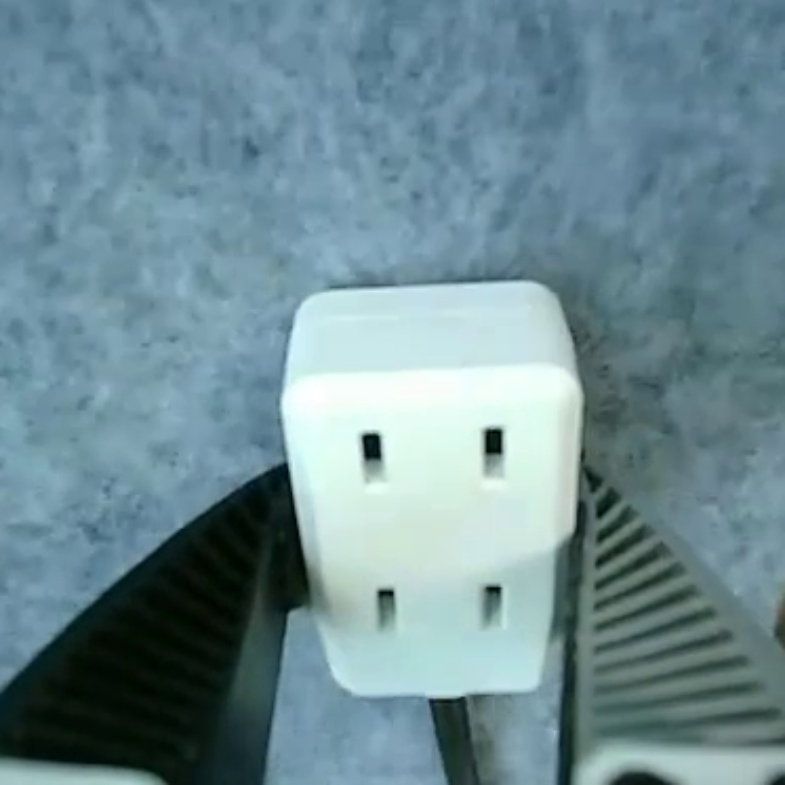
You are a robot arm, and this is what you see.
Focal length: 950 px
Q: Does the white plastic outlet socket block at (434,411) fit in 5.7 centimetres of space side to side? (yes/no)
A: yes
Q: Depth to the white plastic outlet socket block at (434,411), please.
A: 3.8 inches
